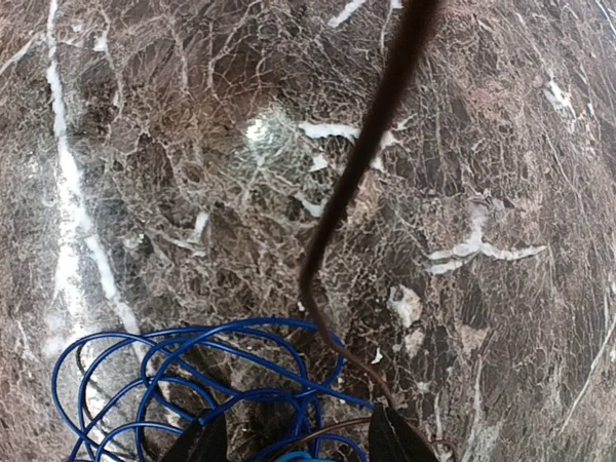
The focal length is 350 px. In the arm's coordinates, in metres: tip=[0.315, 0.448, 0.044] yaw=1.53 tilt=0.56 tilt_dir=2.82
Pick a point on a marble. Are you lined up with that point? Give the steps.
Marble: pixel (165, 141)
Where the gripper would land: (286, 399)
Offset right in the picture: about -0.044 m
Offset up in the picture: about 0.093 m
Picture right, in the arm's axes = (cos(yaw), sin(yaw)) = (cos(1.53), sin(1.53)) = (0.041, 0.999)
Picture up, in the arm's axes = (-sin(yaw), cos(yaw)) = (-0.999, 0.041)
Move = offset right * picture right + offset up * picture up = -0.044 * (0.041, 0.999) + 0.093 * (-0.999, 0.041) = (-0.095, -0.040) m
Goal = tip + move = (0.315, 0.448) + (-0.095, -0.040) = (0.220, 0.408) m
Distance to move = sqrt((-0.095)^2 + (-0.040)^2) = 0.103 m
Lined up (within 0.02 m)? 0.103 >= 0.02, so no
